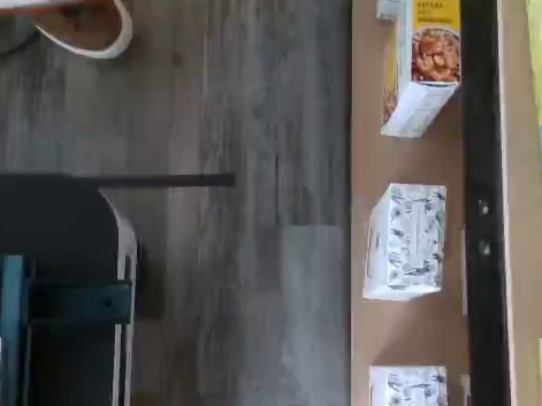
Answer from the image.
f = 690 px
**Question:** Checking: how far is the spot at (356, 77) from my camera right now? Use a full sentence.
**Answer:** Seen from the camera, the spot at (356, 77) lies at a depth of 1.077 meters.

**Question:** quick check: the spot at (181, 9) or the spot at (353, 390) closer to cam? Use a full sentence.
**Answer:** Weighing the spot at (181, 9) against the spot at (353, 390) for camera distance, the nearer is the spot at (353, 390).

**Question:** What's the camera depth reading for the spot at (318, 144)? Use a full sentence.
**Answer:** The camera is separated from the spot at (318, 144) by 1.083 meters.

